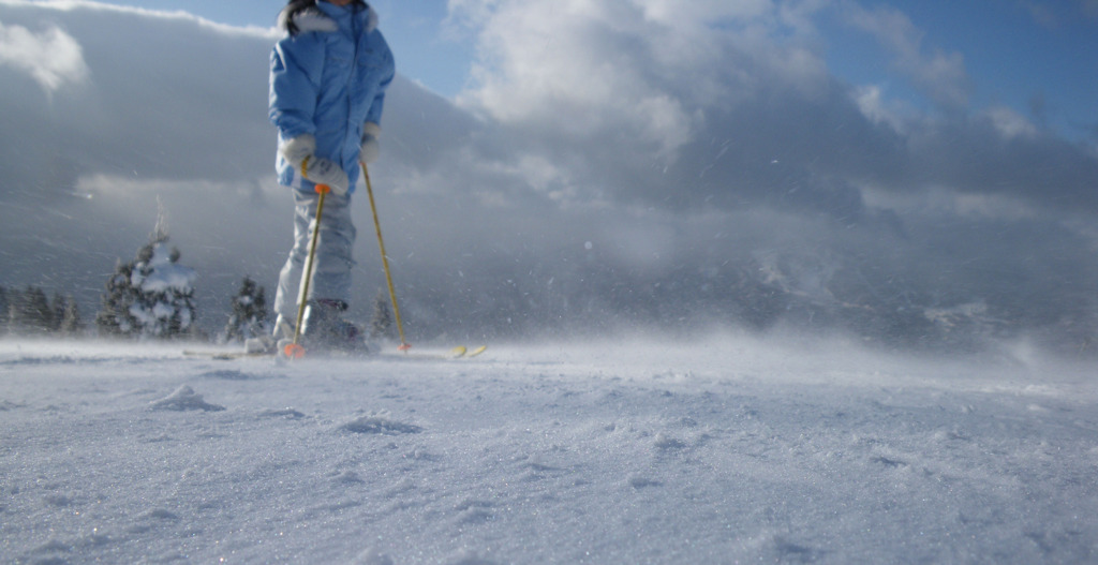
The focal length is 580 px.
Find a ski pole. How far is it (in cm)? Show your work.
Position in the image: (384, 261)
Opposite edges: (362, 161), (406, 350)
Size in the image = sqrt((406 - 362)^2 + (350 - 161)^2) = 194 px
Physical size: about 75.8 cm
Depth = focal length * physical size / size in the image = 580 * 75.8 / 194 = 226.6 cm
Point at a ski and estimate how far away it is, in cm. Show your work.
Position in the image: (387, 355)
Opposite edges: (183, 355), (487, 347)
Size in the image = sqrt((487 - 183)^2 + (355 - 347)^2) = 304 px
Physical size: about 106.5 cm
Depth = focal length * physical size / size in the image = 580 * 106.5 / 304 = 203.2 cm
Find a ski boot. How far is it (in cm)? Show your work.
Position in the image: (330, 328)
Opposite edges: (306, 311), (367, 352)
Size in the image = sqrt((367 - 306)^2 + (352 - 311)^2) = 73 px
Physical size: about 24.1 cm
Depth = focal length * physical size / size in the image = 580 * 24.1 / 73 = 191.5 cm
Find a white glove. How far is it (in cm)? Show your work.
Position in the image: (314, 163)
Opposite edges: (284, 142), (346, 190)
Size in the image = sqrt((346 - 284)^2 + (190 - 142)^2) = 78 px
Physical size: about 23.0 cm
Depth = focal length * physical size / size in the image = 580 * 23.0 / 78 = 171.0 cm
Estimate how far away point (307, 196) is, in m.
1.924
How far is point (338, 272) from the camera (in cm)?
191.8
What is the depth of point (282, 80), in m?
1.655
